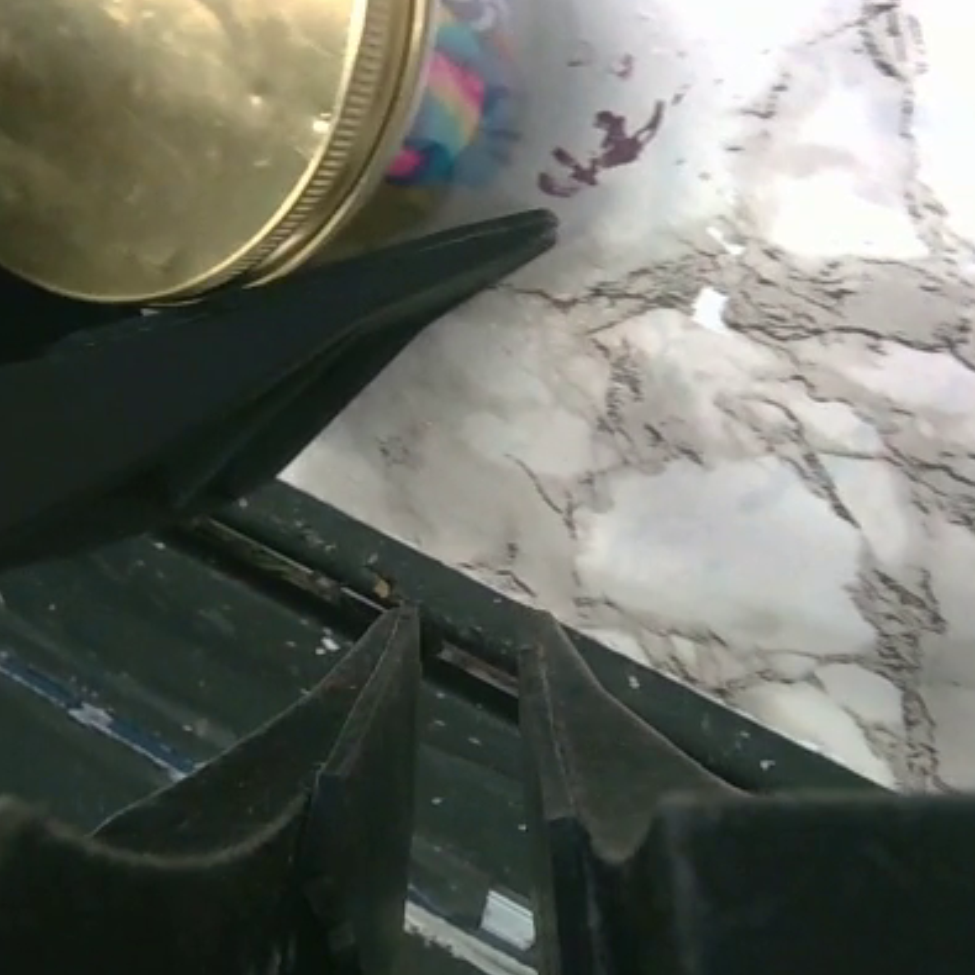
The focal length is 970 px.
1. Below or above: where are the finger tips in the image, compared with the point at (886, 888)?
Above
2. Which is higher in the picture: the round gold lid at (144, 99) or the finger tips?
The round gold lid at (144, 99)
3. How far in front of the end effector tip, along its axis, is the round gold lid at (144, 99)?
4.3cm
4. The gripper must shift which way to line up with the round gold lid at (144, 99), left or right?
Left
